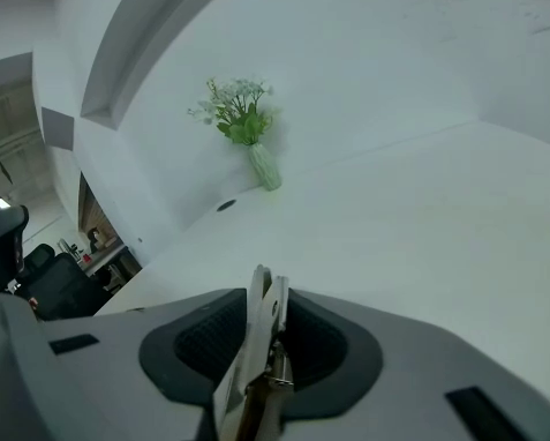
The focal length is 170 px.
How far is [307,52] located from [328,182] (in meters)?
0.315

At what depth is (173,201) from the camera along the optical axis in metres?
0.792

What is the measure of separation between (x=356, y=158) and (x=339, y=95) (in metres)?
0.159

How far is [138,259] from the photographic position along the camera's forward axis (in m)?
0.949

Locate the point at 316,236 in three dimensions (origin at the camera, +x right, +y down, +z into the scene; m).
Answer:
(0.059, 0.022, 0.243)

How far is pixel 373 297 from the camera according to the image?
0.140 m

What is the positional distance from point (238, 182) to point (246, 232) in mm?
303

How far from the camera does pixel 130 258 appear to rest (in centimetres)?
105.0

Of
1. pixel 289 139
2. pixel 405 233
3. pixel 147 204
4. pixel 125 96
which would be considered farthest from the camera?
pixel 147 204

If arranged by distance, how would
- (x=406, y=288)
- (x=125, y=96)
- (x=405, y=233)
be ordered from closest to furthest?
(x=406, y=288) < (x=405, y=233) < (x=125, y=96)

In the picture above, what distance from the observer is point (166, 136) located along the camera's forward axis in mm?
575

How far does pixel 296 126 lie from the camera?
0.412m

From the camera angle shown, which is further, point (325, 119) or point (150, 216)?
point (150, 216)

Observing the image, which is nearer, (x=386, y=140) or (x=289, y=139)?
(x=386, y=140)

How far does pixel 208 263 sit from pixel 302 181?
28.9 centimetres

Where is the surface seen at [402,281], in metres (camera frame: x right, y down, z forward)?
(0.115, 0.057, 0.136)

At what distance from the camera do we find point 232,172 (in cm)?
57.0

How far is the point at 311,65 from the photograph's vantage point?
1.019 ft

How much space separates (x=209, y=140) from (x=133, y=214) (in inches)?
24.66

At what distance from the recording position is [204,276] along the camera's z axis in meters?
0.266

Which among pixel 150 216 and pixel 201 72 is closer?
pixel 201 72

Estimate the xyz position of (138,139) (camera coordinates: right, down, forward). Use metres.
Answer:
(-0.652, -0.378, 0.639)

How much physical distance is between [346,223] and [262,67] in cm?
42.6
